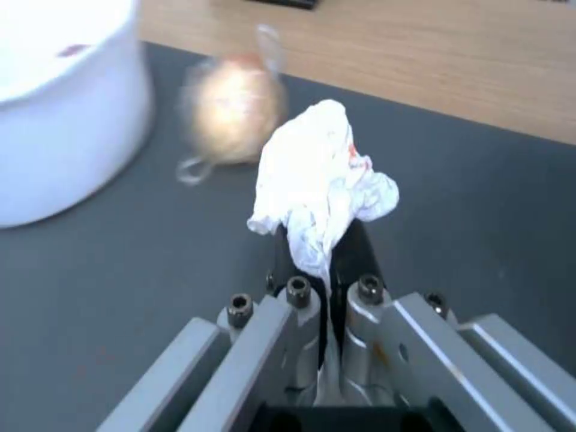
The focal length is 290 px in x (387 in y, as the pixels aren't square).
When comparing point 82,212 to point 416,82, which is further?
point 416,82

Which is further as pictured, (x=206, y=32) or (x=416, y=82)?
(x=206, y=32)

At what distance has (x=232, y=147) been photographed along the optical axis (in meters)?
0.25

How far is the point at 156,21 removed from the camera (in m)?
0.46

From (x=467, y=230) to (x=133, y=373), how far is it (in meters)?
0.24

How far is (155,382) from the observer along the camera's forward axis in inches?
2.49

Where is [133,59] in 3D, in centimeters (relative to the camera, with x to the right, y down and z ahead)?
(-14.2, -10.8, 26.5)

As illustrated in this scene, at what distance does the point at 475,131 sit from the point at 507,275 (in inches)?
4.60

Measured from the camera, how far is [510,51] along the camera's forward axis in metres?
0.33

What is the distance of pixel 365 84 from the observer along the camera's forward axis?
0.32 meters

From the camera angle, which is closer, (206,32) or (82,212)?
(82,212)

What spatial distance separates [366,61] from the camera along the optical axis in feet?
1.13

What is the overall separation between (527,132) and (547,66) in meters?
0.10

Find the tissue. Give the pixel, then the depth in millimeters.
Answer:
[321,186], 112 millimeters

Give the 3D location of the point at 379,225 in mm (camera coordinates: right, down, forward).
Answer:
(70, 5, 225)

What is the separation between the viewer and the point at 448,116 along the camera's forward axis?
28.2 centimetres

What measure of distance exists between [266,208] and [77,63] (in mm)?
186

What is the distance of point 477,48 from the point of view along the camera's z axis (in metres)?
0.34
